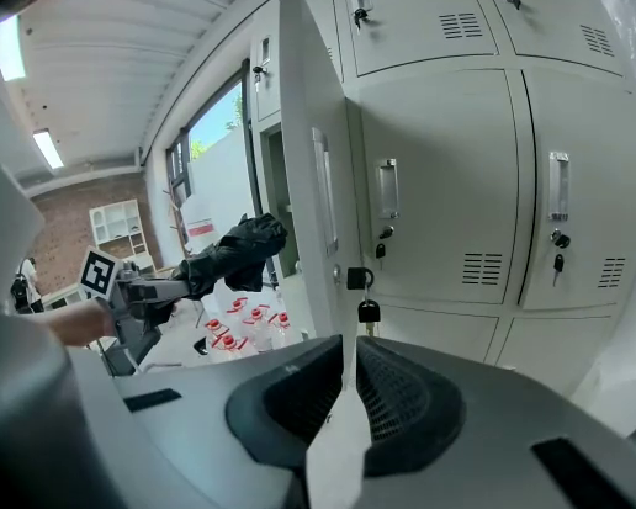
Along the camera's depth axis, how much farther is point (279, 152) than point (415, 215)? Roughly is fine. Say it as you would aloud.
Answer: twenty-one centimetres
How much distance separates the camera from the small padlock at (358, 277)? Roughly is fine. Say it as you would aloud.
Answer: eighteen centimetres
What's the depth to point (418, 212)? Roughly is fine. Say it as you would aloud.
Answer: thirty centimetres
